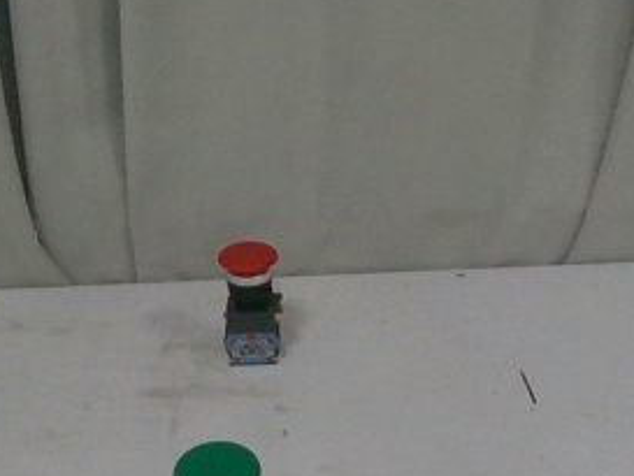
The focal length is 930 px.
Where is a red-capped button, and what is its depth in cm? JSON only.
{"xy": [245, 261], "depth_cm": 57.9}
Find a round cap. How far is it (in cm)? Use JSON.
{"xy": [219, 472], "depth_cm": 40.1}
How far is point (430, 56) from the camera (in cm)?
60.4
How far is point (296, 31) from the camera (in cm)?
59.0
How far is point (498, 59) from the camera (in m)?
0.61
